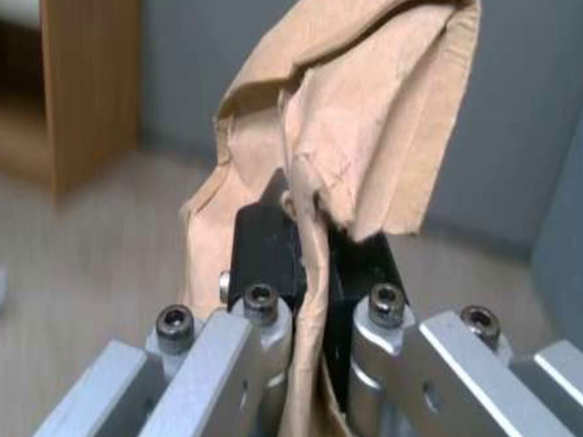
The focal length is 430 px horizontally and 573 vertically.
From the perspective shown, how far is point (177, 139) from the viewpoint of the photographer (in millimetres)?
1096

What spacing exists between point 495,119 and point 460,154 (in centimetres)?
8.7

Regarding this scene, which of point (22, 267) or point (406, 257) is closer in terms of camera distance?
point (22, 267)

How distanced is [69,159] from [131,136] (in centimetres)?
25.3

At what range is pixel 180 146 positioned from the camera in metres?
1.070

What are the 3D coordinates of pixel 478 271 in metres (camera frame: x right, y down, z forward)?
(0.372, 0.079, 0.890)

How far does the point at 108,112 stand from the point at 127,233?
300 millimetres

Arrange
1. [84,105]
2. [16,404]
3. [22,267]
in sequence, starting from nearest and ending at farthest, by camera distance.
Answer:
[16,404] → [22,267] → [84,105]

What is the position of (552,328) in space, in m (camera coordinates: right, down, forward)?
(0.461, 0.145, 0.797)

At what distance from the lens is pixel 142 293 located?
64.3 cm

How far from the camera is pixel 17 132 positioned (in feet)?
2.740

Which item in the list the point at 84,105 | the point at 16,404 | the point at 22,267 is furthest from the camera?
the point at 84,105

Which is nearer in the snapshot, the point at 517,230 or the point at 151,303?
the point at 151,303

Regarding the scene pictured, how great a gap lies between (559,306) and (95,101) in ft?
3.090

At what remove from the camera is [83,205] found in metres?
0.782

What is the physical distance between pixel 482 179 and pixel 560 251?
19.7cm

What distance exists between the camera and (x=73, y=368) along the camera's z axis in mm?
520

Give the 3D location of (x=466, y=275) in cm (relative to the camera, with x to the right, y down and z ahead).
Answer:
(34.2, 8.4, 87.0)

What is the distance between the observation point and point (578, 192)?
2.654 feet

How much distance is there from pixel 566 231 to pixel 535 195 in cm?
15.0

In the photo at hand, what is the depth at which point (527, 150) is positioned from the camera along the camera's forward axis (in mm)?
924

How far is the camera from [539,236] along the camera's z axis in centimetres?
92.8
